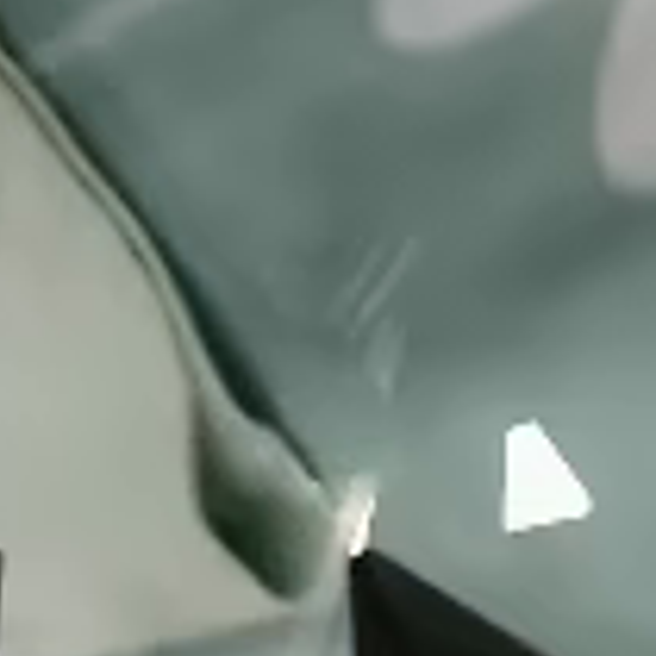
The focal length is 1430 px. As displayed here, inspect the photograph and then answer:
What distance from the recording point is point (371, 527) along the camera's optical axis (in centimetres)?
21.3

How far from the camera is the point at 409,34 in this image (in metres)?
0.162

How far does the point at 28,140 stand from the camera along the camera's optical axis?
0.623ft

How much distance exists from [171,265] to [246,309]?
0.012m

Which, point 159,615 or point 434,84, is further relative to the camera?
point 159,615

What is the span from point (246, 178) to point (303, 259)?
0.044 feet

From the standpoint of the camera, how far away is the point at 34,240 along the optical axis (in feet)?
0.661

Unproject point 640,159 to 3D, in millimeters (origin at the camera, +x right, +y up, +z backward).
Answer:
(34, 19, -162)

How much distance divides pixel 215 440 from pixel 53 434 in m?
0.030

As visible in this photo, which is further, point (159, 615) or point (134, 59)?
point (159, 615)

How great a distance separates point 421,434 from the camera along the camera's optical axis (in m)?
0.198

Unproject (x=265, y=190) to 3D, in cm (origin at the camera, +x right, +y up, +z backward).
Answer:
(-0.8, 1.7, -18.2)

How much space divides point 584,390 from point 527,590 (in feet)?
0.130

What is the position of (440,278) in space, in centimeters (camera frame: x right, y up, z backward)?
(1.4, 0.6, -18.1)

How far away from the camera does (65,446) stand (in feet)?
0.744

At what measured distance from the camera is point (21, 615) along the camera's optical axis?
259 mm

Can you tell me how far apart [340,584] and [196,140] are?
7.9 centimetres

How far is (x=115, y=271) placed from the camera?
0.654ft

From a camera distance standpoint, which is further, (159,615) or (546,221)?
(159,615)

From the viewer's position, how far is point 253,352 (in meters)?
0.200

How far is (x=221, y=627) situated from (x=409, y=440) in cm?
6.2
